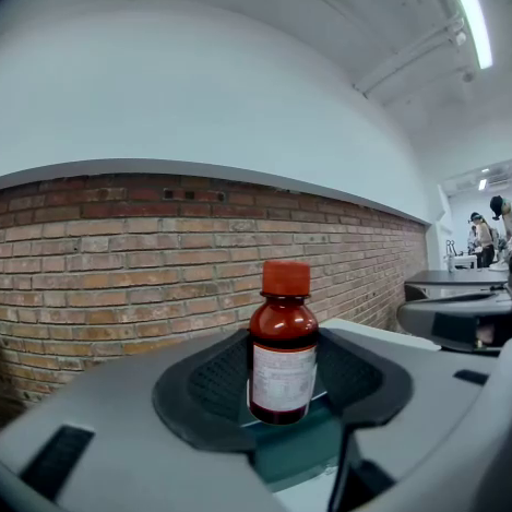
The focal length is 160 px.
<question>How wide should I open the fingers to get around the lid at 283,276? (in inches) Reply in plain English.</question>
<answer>To fit around the lid at 283,276, the fingers should spread 1.1 inches.</answer>
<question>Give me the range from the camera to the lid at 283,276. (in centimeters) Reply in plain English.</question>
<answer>Along the camera's viewing axis, the lid at 283,276 is 9.2 centimeters out.</answer>
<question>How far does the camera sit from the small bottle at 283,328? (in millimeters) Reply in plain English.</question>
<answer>The small bottle at 283,328 lies at roughly 85 millimeters from the camera.</answer>
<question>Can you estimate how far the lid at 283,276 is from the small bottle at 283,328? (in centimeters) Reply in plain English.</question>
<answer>The distance separating the small bottle at 283,328 and the lid at 283,276 is roughly 2.9 centimeters.</answer>
